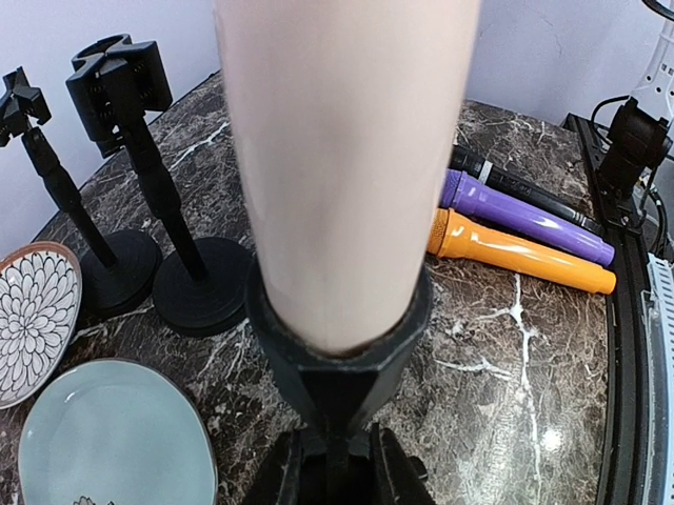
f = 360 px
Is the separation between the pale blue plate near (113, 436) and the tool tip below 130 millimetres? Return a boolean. False
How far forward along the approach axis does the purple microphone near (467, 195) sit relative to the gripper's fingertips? 29.1 centimetres.
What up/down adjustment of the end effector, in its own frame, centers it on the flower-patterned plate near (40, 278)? 7.5 centimetres down.
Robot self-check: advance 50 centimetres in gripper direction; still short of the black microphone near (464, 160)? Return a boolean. False
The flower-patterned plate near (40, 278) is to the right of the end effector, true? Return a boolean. False
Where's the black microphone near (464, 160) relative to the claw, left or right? Right.
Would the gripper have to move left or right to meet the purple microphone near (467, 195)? Right.
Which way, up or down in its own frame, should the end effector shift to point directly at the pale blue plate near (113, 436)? Down.
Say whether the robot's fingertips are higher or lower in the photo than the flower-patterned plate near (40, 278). Lower.
